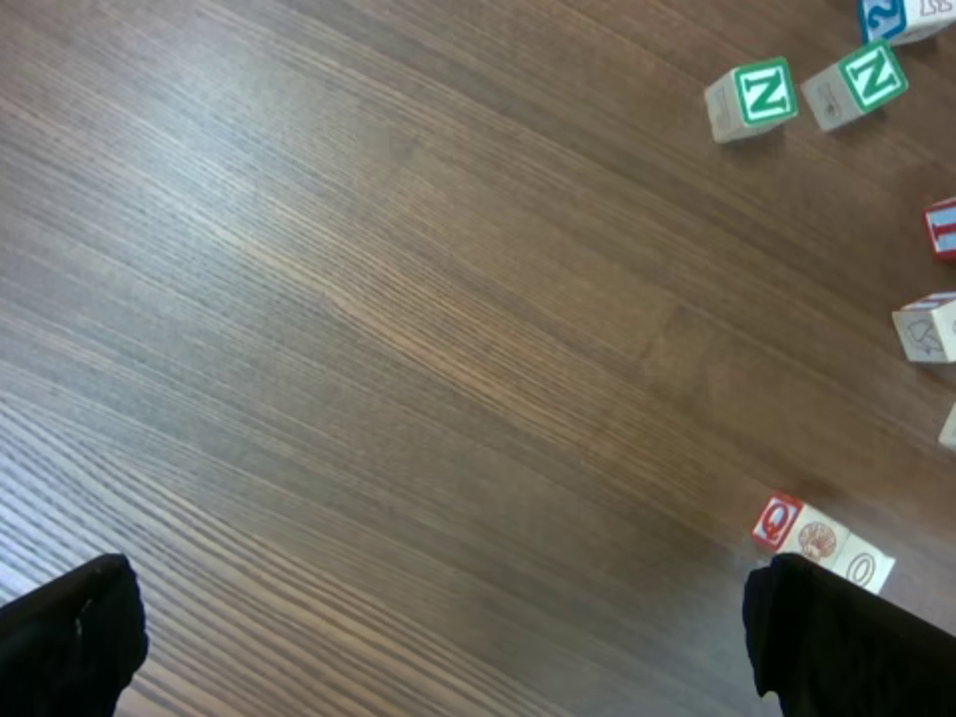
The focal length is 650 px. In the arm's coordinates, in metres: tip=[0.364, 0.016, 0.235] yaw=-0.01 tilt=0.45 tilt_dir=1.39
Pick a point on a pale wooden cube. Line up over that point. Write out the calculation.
Pale wooden cube: pixel (943, 322)
Spot straight below the gripper: (412, 418)
Error right in the picture ≈ 0.273 m
Error up in the picture ≈ 0.053 m
Picture right, in the arm's axes = (cos(yaw), sin(yaw)) = (cos(-0.01), sin(-0.01)) = (1.000, -0.010)
Picture up, in the arm's axes = (-sin(yaw), cos(yaw)) = (0.010, 1.000)
Move = error right * picture right + error up * picture up = 0.273 * (1.000, -0.010) + 0.053 * (0.010, 1.000) = (0.274, 0.050) m
New position = tip + move = (0.364, 0.016) + (0.274, 0.050) = (0.638, 0.066) m
Distance to move = sqrt(0.274^2 + 0.050^2) = 0.279 m
Lined up before moving (within 0.02 m)? 0.279 >= 0.02, so no
